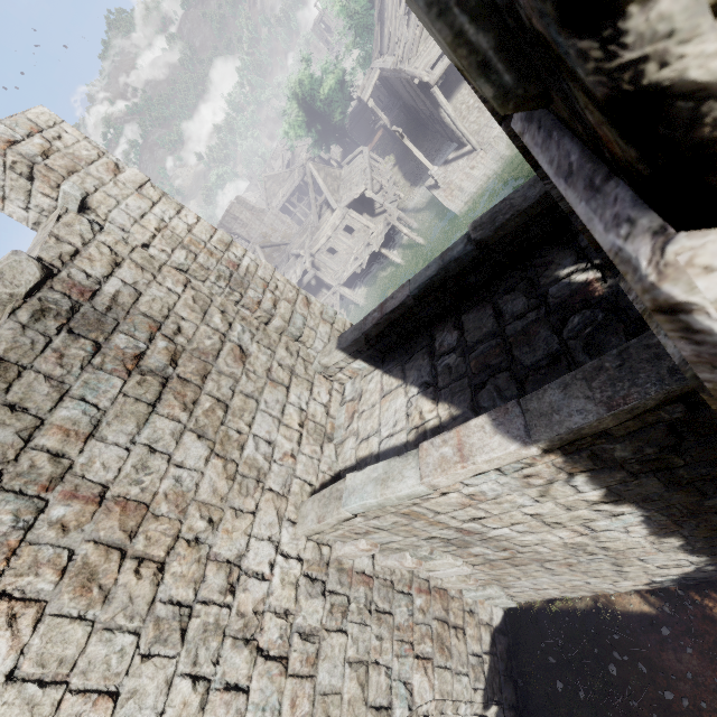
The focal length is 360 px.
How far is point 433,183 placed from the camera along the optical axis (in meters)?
25.5

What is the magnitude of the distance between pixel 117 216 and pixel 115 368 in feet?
8.22

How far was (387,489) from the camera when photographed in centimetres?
402

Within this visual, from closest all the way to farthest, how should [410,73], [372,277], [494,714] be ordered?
1. [494,714]
2. [410,73]
3. [372,277]

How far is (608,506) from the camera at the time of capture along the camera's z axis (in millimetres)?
3844

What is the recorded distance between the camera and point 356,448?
620 centimetres

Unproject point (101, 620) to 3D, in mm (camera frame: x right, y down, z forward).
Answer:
(-2643, 2689, 3686)

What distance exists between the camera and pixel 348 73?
117ft

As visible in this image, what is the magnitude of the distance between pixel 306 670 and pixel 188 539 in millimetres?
2358

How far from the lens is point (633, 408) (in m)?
2.55

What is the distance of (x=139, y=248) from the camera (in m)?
5.96

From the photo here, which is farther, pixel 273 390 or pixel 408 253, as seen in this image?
pixel 408 253

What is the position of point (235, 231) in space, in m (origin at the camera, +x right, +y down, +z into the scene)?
(-15.11, -15.66, 44.16)

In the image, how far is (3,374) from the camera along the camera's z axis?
13.3ft

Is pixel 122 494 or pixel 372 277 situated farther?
pixel 372 277

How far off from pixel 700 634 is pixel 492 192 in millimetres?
21599

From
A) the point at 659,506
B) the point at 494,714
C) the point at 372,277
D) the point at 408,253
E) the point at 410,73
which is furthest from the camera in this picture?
the point at 372,277

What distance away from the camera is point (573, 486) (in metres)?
3.55

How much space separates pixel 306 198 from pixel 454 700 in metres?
55.5

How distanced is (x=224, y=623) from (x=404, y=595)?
3.26 meters

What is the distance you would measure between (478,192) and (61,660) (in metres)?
25.8

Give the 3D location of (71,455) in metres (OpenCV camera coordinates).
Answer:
(-3.32, 1.12, 4.14)

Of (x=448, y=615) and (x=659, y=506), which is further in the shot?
(x=448, y=615)
